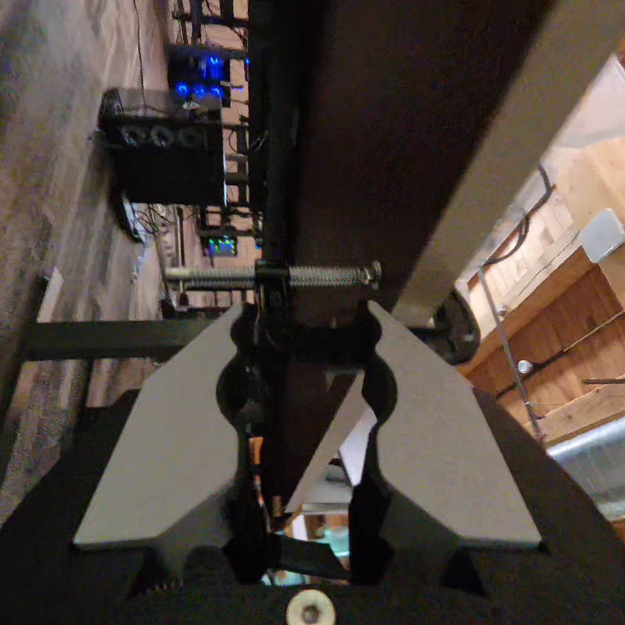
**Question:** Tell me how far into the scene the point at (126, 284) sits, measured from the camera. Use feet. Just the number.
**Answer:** 6.8

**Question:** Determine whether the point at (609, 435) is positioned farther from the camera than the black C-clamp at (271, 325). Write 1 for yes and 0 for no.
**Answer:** 1

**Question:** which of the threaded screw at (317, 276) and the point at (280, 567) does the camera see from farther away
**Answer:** point at (280, 567)

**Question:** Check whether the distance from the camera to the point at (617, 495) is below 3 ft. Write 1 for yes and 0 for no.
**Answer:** 0

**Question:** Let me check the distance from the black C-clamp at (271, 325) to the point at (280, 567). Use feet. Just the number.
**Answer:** 5.3

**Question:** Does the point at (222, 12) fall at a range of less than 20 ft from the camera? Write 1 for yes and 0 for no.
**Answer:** 1

